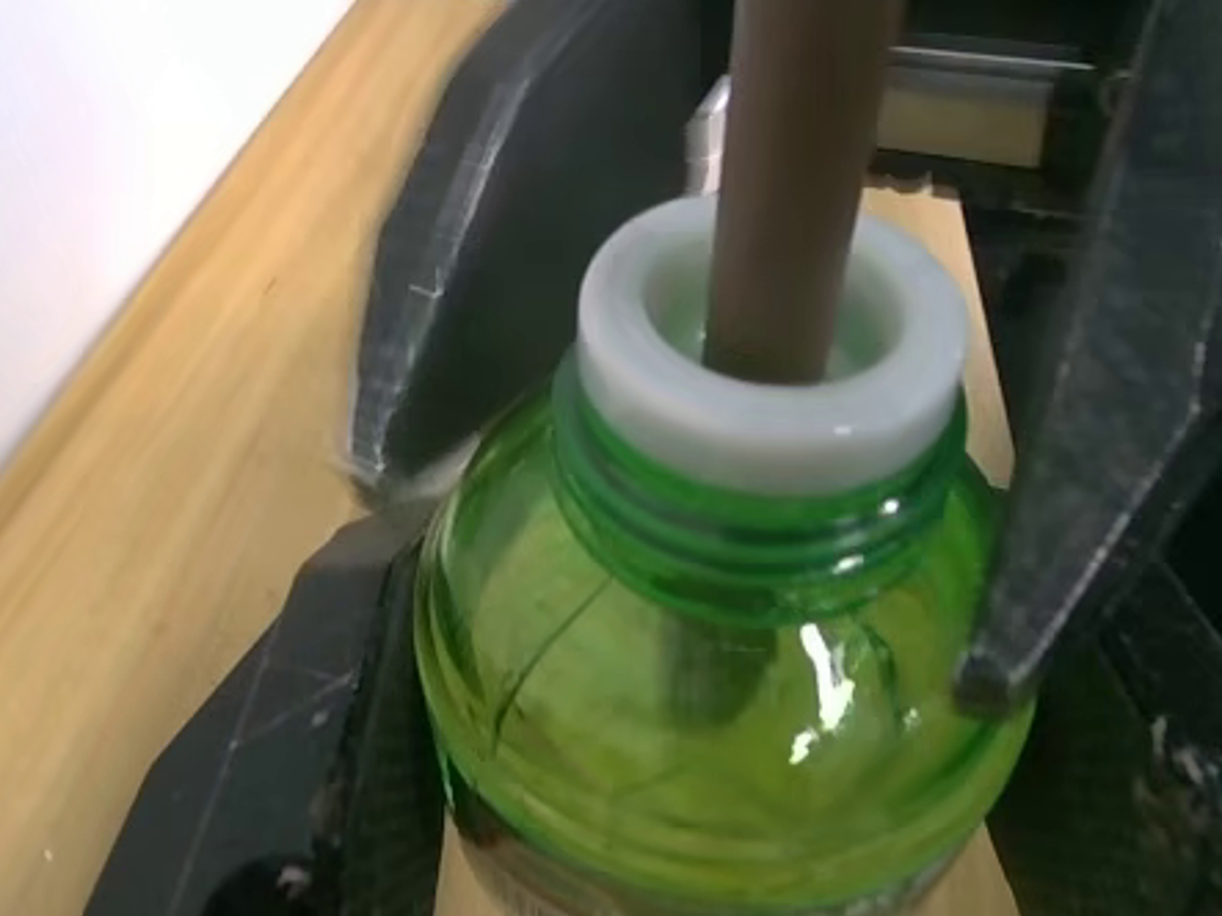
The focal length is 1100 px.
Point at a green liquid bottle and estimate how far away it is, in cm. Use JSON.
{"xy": [702, 580], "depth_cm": 6.0}
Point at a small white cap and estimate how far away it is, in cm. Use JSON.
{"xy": [842, 431], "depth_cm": 5.4}
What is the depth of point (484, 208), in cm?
7.7
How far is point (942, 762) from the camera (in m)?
0.065
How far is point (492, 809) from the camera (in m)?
0.068
